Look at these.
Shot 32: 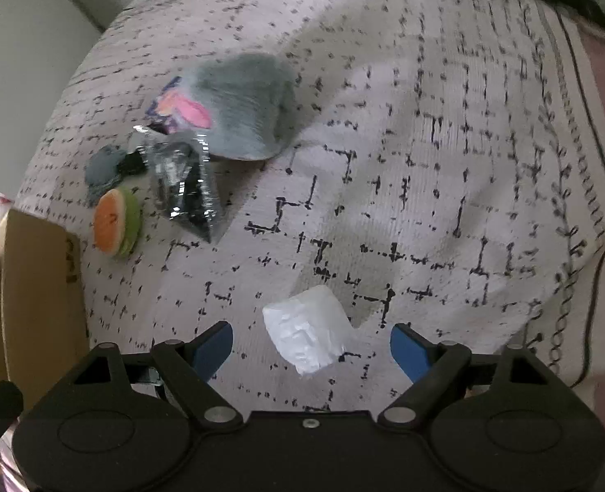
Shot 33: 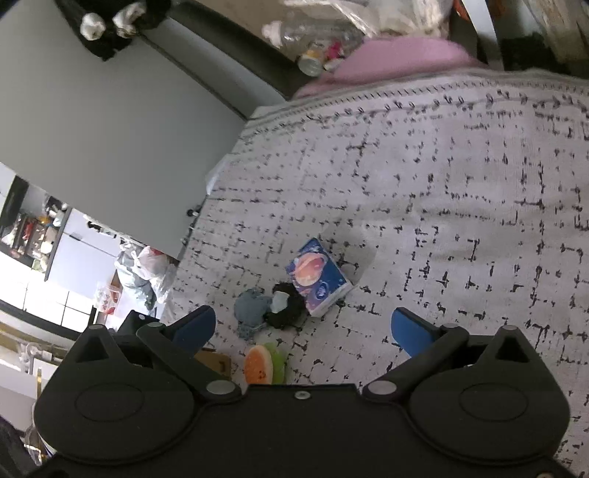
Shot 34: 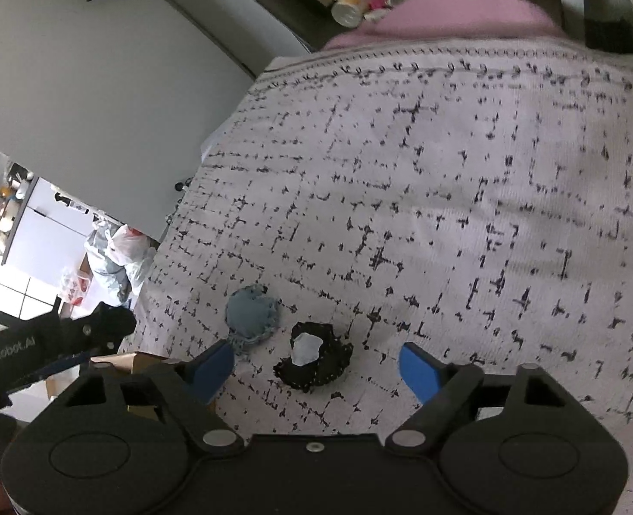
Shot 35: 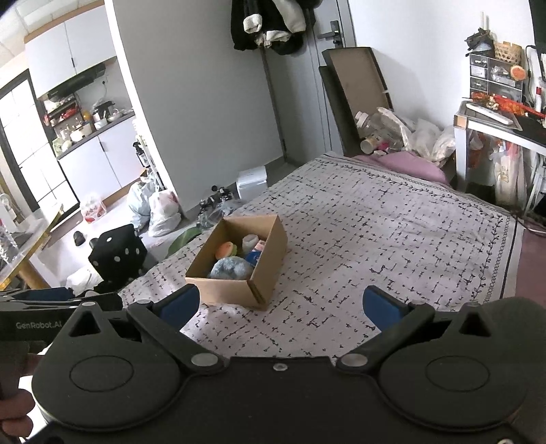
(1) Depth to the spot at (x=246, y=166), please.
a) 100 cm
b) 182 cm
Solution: b
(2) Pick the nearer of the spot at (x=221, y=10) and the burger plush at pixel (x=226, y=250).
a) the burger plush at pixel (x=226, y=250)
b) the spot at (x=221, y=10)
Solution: a
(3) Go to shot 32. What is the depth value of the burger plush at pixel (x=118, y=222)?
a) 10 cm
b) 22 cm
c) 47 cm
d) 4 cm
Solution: b
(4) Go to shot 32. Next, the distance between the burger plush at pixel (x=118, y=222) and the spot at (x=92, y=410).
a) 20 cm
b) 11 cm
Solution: a
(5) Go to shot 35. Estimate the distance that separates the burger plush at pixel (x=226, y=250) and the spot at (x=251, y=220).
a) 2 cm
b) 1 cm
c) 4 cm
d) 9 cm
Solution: d
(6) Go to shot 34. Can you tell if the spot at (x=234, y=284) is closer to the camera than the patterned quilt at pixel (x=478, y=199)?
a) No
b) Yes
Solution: a
